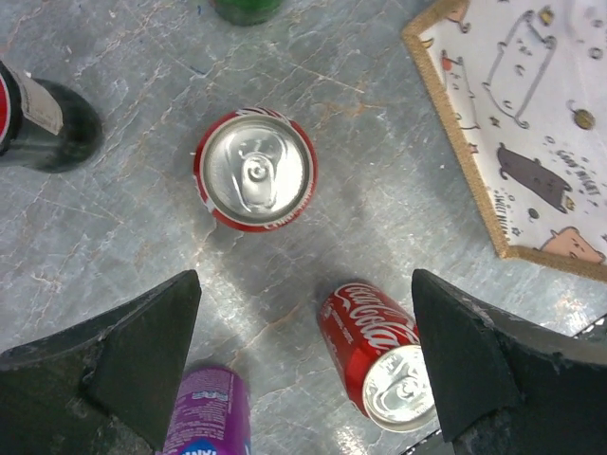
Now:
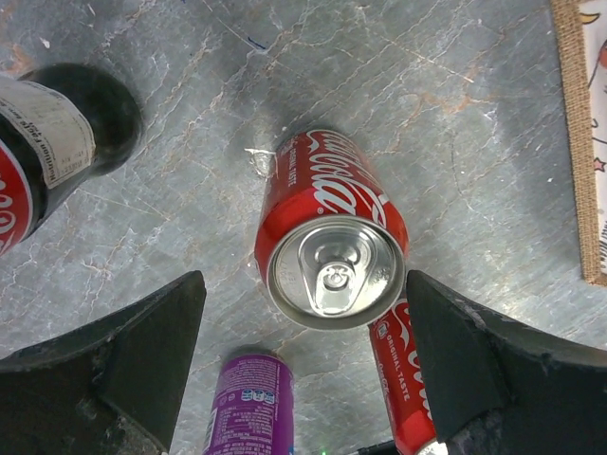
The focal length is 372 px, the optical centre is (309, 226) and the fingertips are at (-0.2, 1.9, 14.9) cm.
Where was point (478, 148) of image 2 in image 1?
[379, 143]
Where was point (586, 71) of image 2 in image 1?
[440, 79]
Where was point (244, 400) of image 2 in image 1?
[195, 399]
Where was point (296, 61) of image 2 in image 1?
[228, 82]
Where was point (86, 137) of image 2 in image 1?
[57, 114]
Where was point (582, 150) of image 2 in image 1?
[457, 138]
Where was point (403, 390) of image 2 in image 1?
[347, 338]
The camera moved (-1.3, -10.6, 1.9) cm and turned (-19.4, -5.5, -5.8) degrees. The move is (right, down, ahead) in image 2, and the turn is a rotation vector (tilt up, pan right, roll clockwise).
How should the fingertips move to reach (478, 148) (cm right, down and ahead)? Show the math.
Same point in image 1: (379, 143)
Lens distortion: small
With the camera's turn undone = (379, 143) rotated by (19.4, 5.5, 5.8) degrees = (447, 1)
Shift in y = 1 - 148 = -147 px
Pixels from centre = 1 - 226 = -225 px
Depth = (focal length · move down - pixels from centre · move ahead) / shift = (372 · (-10.6) - (-225) · 1.9) / (-147) = (-3943.2 - (-427.5)) / (-147) = -3515.7 / (-147) = 23.9 cm
Right of the camera ≈ 11.0 cm
Down from the camera ≈ -5.1 cm
From the fingertips = (right, down, depth) - fingertips = (11.0, -5.1, 23.9) - (-0.2, 1.9, 14.9) = (11.2, -7.0, 9.0) cm
Would the fingertips close on that exact spot? no
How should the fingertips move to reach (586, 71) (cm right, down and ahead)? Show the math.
Same point in image 1: (440, 79)
Lens distortion: small
With the camera's turn undone = (440, 79) rotated by (19.4, 5.5, 5.8) degrees = (544, -88)
Shift in y = -88 - 71 = -159 px
Pixels from centre = -88 - 226 = -314 px
Depth = (focal length · move down - pixels from centre · move ahead) / shift = (372 · (-10.6) - (-314) · 1.9) / (-159) = (-3943.2 - (-596.6)) / (-159) = -3346.6 / (-159) = 21.0 cm
Right of the camera ≈ 15.9 cm
Down from the camera ≈ -8.9 cm
From the fingertips = (right, down, depth) - fingertips = (15.9, -8.9, 21.0) - (-0.2, 1.9, 14.9) = (16.1, -10.8, 6.1) cm
Would the fingertips close on that exact spot? no
